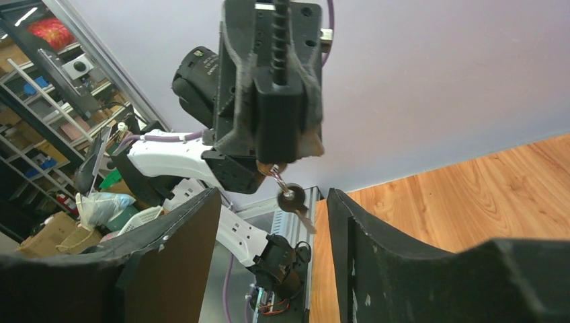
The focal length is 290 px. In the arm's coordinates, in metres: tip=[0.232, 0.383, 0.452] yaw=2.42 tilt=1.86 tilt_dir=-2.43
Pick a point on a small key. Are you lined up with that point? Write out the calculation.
Small key: pixel (296, 195)
Where the gripper would land if lowered straight down: (270, 194)
Gap right in the picture ≈ 0.013 m
Gap up in the picture ≈ -0.002 m
Picture right, in the arm's axes = (cos(yaw), sin(yaw)) = (cos(2.42), sin(2.42)) = (-0.751, 0.661)
Picture up, in the arm's axes = (-sin(yaw), cos(yaw)) = (-0.661, -0.751)
Move = gap right * picture right + gap up * picture up = 0.013 * (-0.751, 0.661) + (-0.002) * (-0.661, -0.751) = (-0.008, 0.010) m
Goal = tip + move = (0.232, 0.383) + (-0.008, 0.010) = (0.224, 0.393) m
Length of the move = sqrt((-0.008)^2 + 0.010^2) = 0.013 m
Lined up (within 0.02 m)? 0.013 < 0.02, so yes
